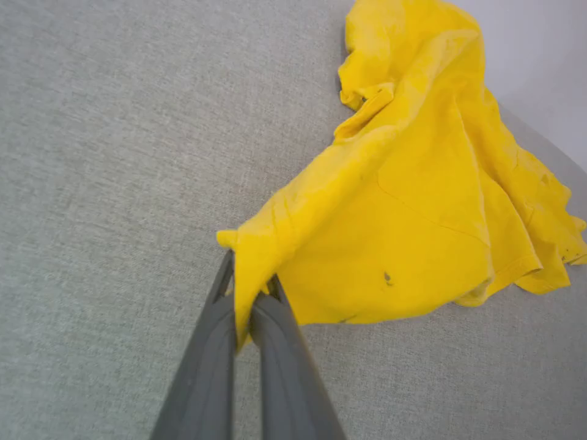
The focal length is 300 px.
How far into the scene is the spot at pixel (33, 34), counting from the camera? Its depth is about 5.4 inches.
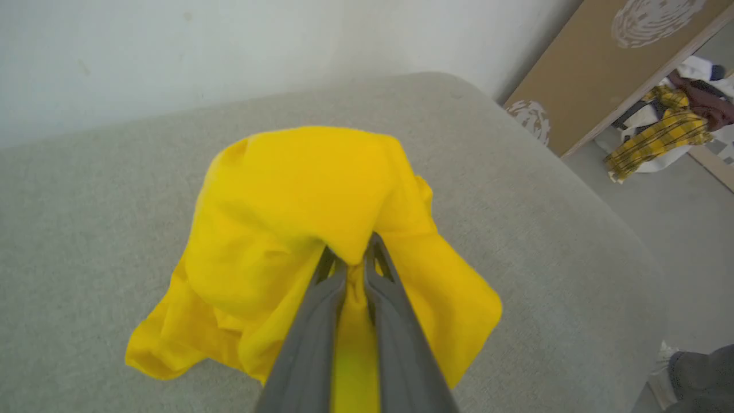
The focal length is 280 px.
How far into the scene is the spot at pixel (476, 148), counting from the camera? Its depth is about 14.6 inches.
